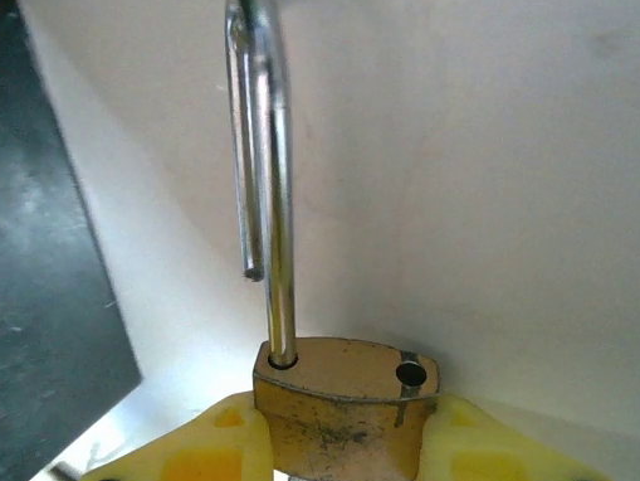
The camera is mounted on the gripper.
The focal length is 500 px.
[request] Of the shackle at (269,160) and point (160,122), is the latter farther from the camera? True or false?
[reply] True
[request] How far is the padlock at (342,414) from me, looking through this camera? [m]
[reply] It's 0.077 metres away.
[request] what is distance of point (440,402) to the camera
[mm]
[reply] It's 86 millimetres away.
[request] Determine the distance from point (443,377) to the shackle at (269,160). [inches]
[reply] Roughly 2.1 inches.
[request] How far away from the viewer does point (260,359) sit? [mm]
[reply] Maybe 85 millimetres.
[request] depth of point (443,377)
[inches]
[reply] Its depth is about 3.6 inches.
